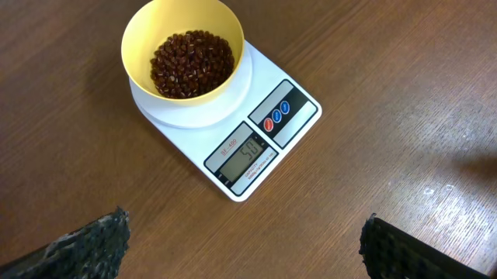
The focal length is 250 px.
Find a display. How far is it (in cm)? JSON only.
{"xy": [249, 151], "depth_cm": 28.6}
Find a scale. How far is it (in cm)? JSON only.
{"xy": [235, 134], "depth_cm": 28.8}
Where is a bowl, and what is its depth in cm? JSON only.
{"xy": [166, 18], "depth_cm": 27.4}
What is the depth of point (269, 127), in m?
0.293
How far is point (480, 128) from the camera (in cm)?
31.3
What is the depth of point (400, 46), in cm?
34.0
